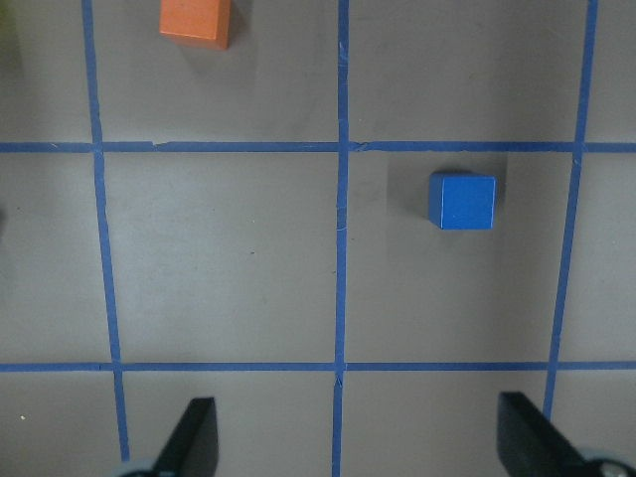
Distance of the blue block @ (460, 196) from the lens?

About 42.2 cm

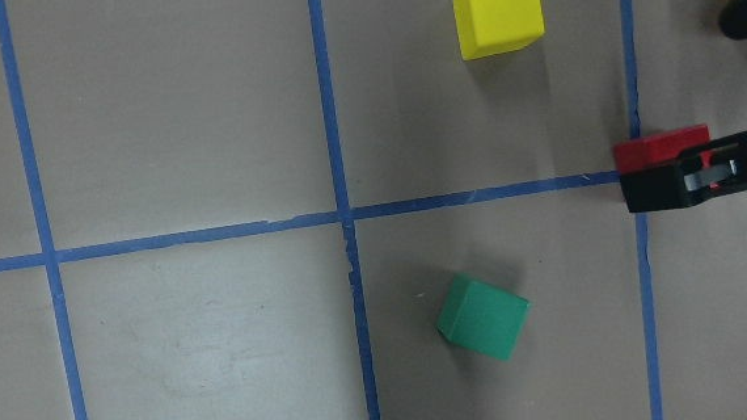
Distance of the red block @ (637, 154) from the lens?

About 45.8 cm

